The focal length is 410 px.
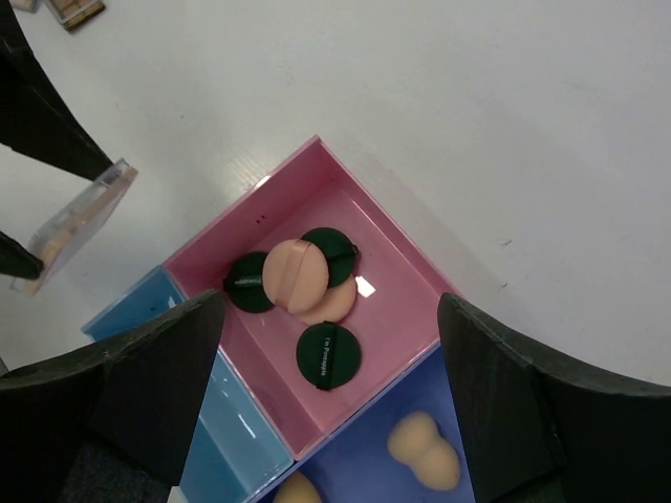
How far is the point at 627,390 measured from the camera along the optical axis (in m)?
0.061

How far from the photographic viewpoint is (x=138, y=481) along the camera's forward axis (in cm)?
9.0

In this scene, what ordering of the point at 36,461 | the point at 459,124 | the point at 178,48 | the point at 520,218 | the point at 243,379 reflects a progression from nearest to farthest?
the point at 36,461, the point at 243,379, the point at 520,218, the point at 459,124, the point at 178,48

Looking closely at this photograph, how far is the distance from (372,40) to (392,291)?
247mm

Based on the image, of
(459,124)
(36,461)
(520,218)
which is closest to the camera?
(36,461)

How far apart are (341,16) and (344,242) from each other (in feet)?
0.793

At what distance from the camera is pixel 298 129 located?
38.9 centimetres

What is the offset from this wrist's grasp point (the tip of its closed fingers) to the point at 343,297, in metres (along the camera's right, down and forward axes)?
(0.005, 0.020, 0.179)

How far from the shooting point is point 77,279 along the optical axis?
387mm

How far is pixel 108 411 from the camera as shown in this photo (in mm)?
79

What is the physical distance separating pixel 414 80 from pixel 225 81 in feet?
0.616

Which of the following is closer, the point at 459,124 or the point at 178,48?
the point at 459,124

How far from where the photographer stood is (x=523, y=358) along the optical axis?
84 millimetres

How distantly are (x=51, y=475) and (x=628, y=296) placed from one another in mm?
367

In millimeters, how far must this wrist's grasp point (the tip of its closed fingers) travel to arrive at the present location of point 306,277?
170

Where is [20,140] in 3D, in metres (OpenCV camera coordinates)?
(-0.194, -0.064, 0.243)

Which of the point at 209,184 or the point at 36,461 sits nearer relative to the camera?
the point at 36,461

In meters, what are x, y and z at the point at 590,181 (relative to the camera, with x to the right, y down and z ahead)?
(0.205, -0.056, 0.340)

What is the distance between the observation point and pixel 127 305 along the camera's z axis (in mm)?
304

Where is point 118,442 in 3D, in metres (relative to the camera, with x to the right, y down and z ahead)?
(-0.046, 0.039, 0.082)

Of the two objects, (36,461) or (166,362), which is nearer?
(36,461)

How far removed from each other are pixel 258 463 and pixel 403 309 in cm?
16.8

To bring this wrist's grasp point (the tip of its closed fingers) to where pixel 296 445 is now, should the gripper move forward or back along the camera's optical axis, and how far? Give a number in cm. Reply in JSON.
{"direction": "forward", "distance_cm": 11.7}

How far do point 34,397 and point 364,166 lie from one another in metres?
0.332

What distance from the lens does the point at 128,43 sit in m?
0.441

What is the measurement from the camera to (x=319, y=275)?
31.6cm

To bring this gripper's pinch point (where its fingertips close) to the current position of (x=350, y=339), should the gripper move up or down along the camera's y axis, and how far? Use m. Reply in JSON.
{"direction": "down", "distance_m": 0.052}
